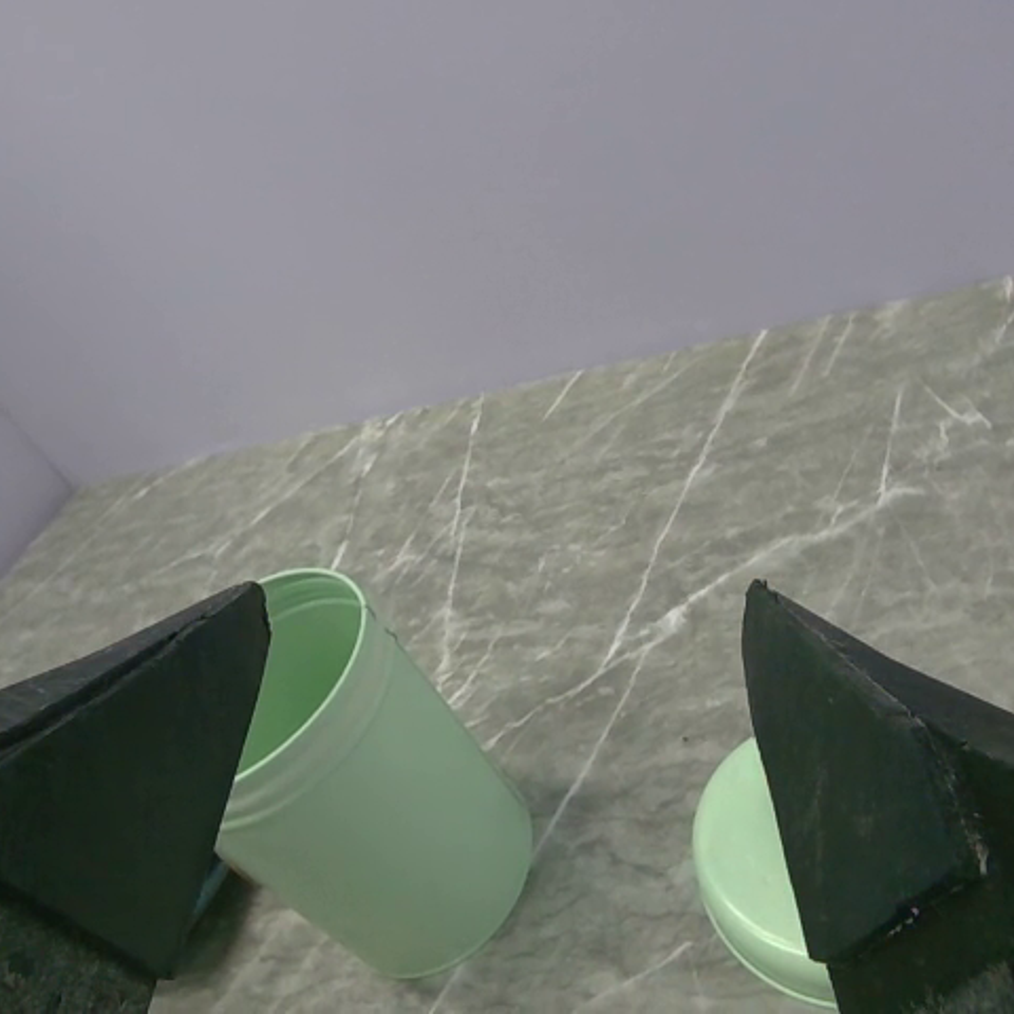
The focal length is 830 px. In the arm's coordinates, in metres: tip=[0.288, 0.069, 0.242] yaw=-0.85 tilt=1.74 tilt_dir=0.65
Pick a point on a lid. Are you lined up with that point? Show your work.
Lid: pixel (736, 839)
Spot straight below the gripper: below the picture
Offset right in the picture ≈ -0.005 m
Offset up in the picture ≈ 0.066 m
Picture right, in the arm's axes = (cos(yaw), sin(yaw)) = (cos(-0.85), sin(-0.85)) = (0.660, -0.751)
Picture up, in the arm's axes = (-sin(yaw), cos(yaw)) = (0.751, 0.660)
Move = offset right × picture right + offset up × picture up = -0.005 × (0.660, -0.751) + 0.066 × (0.751, 0.660) = (0.046, 0.047) m
Goal = tip + move = (0.288, 0.069) + (0.046, 0.047) = (0.334, 0.116) m
Distance to move = √(0.046² + 0.047²) = 0.066 m
Lined up (within 0.02 m)? 0.066 ≥ 0.02, so no
